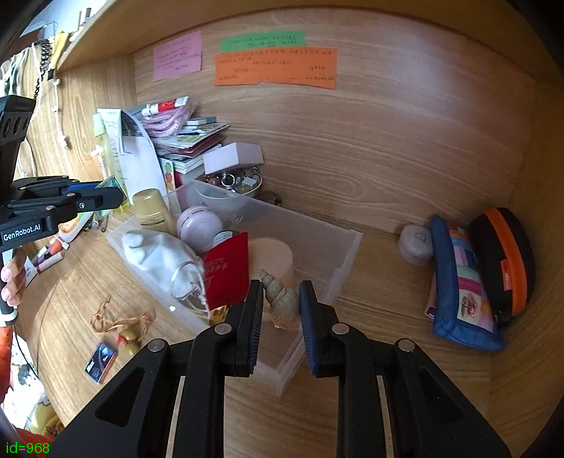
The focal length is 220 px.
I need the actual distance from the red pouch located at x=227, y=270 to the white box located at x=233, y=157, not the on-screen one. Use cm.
17.8 centimetres.
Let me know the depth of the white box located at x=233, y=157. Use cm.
28.4 centimetres.
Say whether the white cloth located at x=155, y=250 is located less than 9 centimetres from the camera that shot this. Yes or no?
No.
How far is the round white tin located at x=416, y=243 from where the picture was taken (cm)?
26.5 centimetres.
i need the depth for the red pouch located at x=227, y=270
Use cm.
17.2 centimetres.
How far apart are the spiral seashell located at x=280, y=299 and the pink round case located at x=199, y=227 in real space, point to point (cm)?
17.1 centimetres.
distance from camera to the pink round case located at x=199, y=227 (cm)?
24.4 centimetres.
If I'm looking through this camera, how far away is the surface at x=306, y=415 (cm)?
13.6 centimetres.
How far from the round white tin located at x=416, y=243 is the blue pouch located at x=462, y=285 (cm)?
11.1 centimetres.
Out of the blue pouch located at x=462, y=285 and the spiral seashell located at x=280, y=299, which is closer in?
The spiral seashell.
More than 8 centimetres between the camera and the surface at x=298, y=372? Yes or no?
Yes.
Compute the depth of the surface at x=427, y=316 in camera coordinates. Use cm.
20.3 centimetres.
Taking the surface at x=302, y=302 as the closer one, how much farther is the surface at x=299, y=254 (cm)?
15.6 centimetres.
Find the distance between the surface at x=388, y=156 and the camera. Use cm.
25.7 centimetres.
